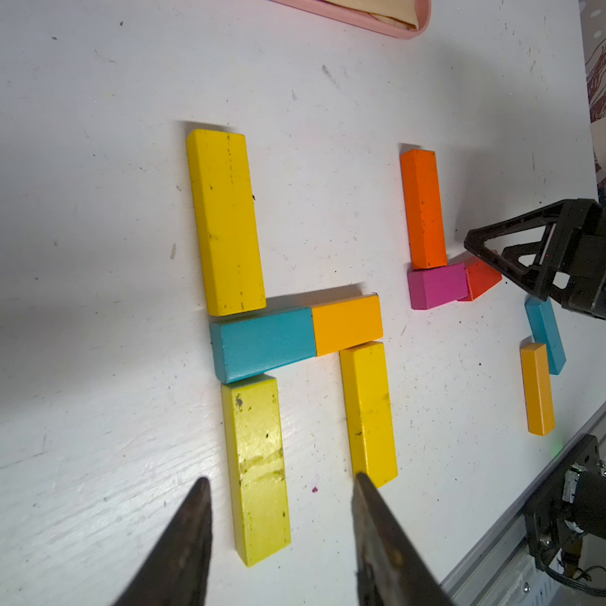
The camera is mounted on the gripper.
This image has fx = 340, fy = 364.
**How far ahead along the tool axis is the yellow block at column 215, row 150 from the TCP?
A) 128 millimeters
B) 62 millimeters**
A

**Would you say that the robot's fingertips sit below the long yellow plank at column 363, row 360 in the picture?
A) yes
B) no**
A

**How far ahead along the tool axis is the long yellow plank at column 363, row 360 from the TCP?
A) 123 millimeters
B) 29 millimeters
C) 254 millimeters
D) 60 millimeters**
A

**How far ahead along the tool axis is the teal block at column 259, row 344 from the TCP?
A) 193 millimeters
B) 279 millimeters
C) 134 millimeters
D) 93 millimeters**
D

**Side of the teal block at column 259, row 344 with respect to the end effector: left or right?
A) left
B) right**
A

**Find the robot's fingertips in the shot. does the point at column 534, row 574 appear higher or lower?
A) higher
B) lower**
B

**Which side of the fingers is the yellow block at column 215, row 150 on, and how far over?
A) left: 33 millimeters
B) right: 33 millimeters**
A

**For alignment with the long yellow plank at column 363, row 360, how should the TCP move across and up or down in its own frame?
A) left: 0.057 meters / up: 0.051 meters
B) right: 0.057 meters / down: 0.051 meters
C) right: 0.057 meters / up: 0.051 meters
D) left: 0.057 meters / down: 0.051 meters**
B

